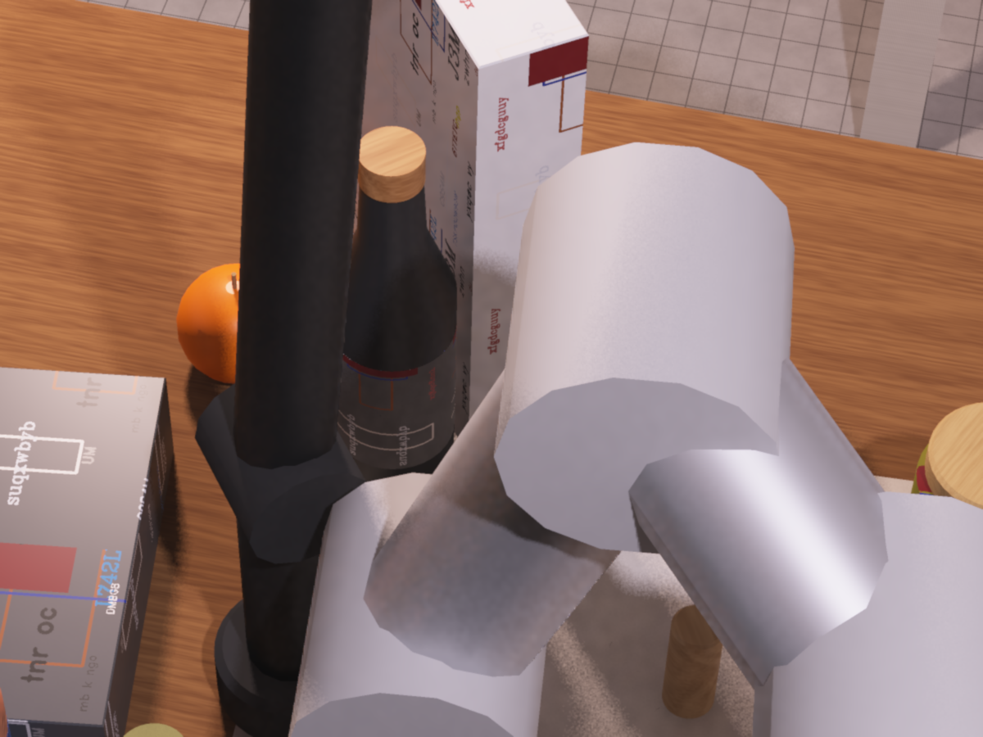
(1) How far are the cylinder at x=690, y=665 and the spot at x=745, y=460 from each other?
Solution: Approximately 0.37 m
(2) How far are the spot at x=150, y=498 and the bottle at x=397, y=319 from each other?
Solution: Approximately 0.16 m
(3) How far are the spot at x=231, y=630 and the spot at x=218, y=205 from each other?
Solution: Approximately 0.30 m
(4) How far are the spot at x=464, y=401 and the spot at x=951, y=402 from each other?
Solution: Approximately 0.26 m
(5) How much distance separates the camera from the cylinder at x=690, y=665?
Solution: Approximately 1.27 m
